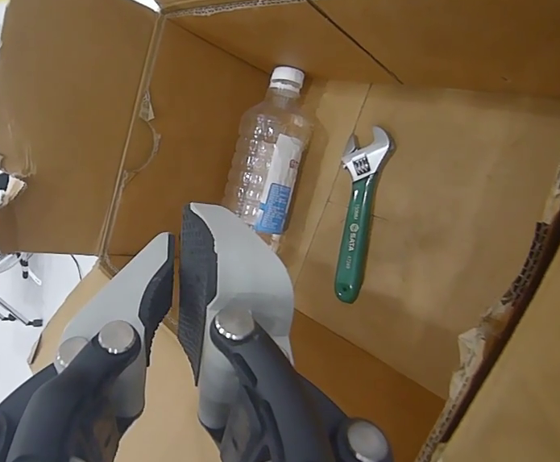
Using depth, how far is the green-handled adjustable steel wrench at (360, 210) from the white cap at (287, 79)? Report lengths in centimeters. 14.5 cm
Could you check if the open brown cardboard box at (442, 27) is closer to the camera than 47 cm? yes
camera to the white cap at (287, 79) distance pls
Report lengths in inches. 15.3 in
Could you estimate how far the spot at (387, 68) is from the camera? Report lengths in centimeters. 32.4 cm
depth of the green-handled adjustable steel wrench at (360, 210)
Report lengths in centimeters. 36.9 cm
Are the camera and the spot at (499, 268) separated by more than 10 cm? yes
